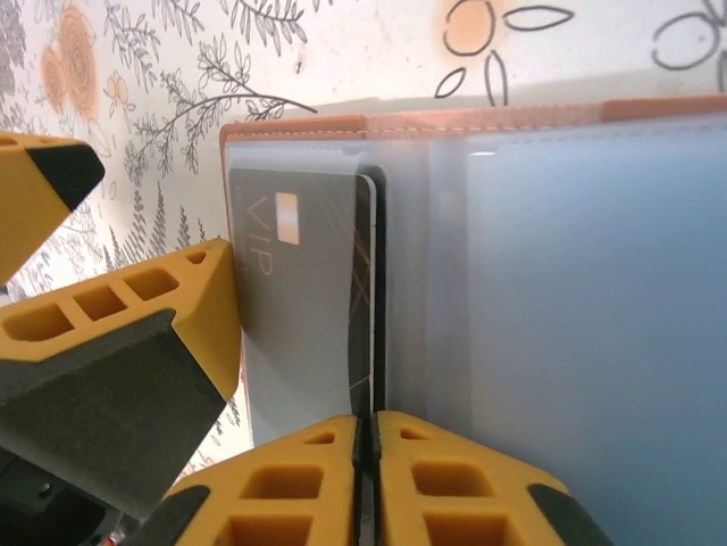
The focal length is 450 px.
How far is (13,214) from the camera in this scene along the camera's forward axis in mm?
166

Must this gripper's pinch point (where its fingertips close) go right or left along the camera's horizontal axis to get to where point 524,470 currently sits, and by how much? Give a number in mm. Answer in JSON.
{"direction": "right", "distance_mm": 23}

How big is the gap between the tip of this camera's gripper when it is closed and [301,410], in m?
0.026

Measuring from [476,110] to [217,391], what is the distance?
89 mm

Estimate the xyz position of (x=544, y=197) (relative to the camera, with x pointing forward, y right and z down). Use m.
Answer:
(0.066, 0.026, -0.011)

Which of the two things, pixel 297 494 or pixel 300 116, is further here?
pixel 300 116

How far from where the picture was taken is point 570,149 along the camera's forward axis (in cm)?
6.3

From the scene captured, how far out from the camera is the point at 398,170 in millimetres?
85

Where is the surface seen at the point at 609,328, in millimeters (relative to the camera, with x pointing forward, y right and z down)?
(63, 34, 8)

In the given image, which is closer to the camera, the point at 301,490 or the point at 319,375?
the point at 301,490

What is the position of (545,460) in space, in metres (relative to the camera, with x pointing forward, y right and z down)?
(0.074, 0.030, 0.031)

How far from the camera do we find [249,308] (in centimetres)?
12.2

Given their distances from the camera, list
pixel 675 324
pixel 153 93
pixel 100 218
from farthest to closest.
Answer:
pixel 100 218 → pixel 153 93 → pixel 675 324

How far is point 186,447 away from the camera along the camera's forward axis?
112mm

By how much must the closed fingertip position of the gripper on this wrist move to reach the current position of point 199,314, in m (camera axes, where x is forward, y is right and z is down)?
(0.006, -0.037, -0.025)

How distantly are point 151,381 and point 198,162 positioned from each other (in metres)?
0.078

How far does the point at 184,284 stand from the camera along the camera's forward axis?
0.344 ft

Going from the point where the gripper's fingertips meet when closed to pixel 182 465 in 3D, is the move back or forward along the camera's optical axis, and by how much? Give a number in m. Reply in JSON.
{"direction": "forward", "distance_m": 0.020}

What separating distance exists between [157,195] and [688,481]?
0.177 m

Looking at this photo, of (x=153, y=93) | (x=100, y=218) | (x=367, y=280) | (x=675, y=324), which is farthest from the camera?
(x=100, y=218)

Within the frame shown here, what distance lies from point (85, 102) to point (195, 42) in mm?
107

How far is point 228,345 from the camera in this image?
0.373ft

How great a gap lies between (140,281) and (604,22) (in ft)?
0.343

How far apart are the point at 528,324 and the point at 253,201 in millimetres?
70

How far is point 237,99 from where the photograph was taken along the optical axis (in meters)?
0.122

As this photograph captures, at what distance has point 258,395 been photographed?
128 mm

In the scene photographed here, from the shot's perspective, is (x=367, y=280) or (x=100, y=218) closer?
(x=367, y=280)
